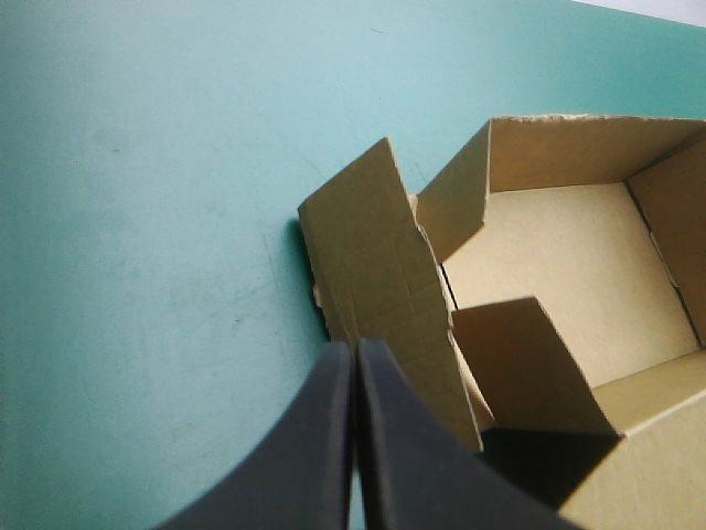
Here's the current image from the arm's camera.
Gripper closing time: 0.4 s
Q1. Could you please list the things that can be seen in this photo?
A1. An open, empty cardboard box, a blue-green surface and a dark, blurry pointed shape at the bottom edge are in view.

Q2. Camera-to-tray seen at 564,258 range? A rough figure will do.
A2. About 20 in.

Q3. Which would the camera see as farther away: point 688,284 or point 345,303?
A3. Point 688,284.

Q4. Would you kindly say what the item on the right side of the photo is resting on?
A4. A blue-green surface.

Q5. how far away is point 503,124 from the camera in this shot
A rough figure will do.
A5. About 14 in.

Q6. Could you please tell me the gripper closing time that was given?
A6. The gripper closing time given is 0.4 s.

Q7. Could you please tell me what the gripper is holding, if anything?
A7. The gripper does not appear to be holding anything.

